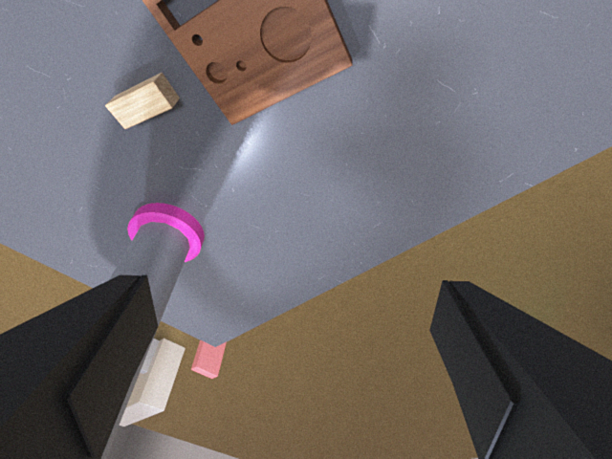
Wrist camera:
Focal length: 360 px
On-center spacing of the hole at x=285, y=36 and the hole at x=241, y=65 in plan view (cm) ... 4.5
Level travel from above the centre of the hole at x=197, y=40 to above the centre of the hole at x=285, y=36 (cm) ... 7.1
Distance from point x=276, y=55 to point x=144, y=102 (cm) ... 12.4
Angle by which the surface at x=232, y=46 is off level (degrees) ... 0
